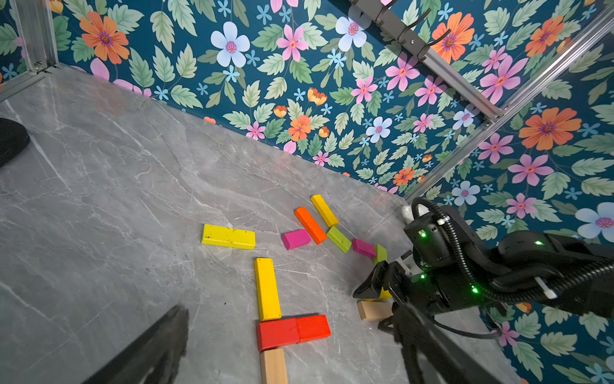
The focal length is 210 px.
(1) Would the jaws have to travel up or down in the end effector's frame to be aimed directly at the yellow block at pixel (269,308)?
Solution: down
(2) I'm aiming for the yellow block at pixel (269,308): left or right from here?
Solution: left
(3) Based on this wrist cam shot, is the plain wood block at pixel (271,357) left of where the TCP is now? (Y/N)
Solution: Y
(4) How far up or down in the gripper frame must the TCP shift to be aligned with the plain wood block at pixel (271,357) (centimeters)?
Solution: down: 21.7 cm
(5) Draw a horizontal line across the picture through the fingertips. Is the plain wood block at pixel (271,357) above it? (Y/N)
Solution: N
